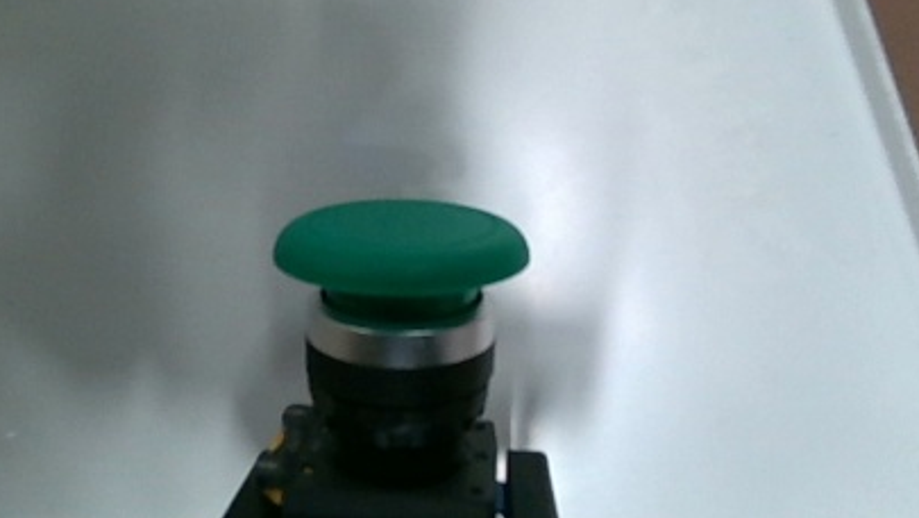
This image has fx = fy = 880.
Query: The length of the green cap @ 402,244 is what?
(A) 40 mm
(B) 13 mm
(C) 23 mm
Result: A
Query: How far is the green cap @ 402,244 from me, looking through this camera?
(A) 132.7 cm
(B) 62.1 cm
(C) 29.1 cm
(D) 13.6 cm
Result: D
